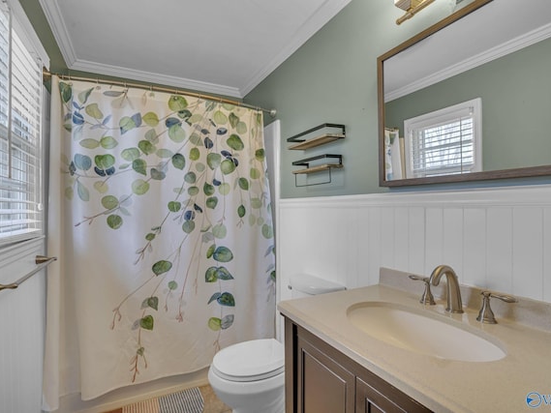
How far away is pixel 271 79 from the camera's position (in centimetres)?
238

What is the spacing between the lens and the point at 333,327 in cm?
91

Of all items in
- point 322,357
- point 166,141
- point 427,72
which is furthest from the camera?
point 166,141

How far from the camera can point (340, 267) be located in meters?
1.63

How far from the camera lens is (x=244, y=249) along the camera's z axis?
2210 mm

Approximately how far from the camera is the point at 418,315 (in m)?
1.06

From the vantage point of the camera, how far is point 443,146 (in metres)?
1.12

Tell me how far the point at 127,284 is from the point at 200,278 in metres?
0.46

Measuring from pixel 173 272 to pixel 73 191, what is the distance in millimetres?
766

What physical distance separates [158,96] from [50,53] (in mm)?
629

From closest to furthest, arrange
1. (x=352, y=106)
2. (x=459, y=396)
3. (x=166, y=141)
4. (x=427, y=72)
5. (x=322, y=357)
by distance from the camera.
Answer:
(x=459, y=396), (x=322, y=357), (x=427, y=72), (x=352, y=106), (x=166, y=141)

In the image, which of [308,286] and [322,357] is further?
[308,286]

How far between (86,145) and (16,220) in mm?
682

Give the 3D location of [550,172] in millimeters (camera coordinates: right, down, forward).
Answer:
(780, -96, 854)

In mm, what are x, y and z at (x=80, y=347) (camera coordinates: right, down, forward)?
(-1143, 831, 1762)

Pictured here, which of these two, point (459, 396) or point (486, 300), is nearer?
point (459, 396)

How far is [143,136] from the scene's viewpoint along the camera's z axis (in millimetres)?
1898

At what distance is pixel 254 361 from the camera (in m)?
1.53

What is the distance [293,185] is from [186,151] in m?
0.76

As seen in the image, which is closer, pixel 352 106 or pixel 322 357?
pixel 322 357

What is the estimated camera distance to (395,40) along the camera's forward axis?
1.34 metres

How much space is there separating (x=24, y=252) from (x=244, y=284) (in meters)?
1.33

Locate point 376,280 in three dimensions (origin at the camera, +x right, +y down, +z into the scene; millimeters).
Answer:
(475, 348, 1418)
